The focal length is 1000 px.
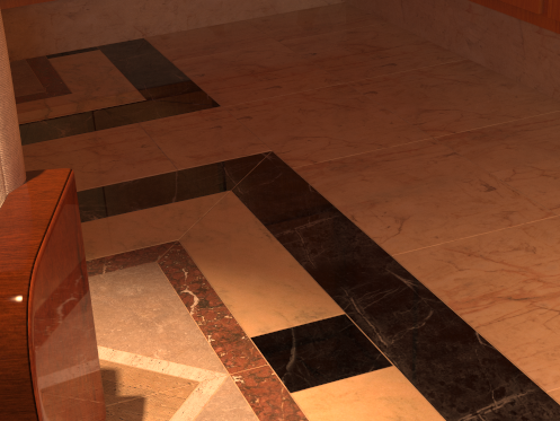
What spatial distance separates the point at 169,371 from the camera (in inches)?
86.8

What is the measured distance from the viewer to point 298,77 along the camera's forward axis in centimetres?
402

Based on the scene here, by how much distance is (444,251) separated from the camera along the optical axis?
266 centimetres

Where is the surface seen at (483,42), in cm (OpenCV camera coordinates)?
(77, -64, 397)

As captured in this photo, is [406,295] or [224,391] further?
[406,295]

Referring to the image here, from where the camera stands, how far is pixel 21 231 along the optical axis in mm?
1535

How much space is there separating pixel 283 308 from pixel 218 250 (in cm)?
37

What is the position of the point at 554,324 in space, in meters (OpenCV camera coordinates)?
(0.61, 0.26, 2.32)

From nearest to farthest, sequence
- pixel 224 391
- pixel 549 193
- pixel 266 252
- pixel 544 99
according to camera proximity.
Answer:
pixel 224 391, pixel 266 252, pixel 549 193, pixel 544 99

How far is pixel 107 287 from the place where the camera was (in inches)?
101

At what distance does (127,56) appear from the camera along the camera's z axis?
442cm

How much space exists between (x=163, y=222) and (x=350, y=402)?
1.01m

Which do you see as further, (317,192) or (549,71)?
(549,71)

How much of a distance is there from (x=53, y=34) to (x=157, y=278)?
7.44 ft

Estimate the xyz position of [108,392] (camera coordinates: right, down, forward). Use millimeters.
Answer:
(-373, 396, 2143)

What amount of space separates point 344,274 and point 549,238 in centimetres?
56

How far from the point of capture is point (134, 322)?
2.40 metres

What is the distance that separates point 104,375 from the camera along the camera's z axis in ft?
7.22

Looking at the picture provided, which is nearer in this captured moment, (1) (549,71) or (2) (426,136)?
(2) (426,136)

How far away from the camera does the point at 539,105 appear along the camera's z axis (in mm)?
3576

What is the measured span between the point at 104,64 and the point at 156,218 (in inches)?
63.4

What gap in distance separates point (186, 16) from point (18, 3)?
80 centimetres

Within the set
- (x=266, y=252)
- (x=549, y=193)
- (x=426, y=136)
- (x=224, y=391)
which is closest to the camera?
(x=224, y=391)
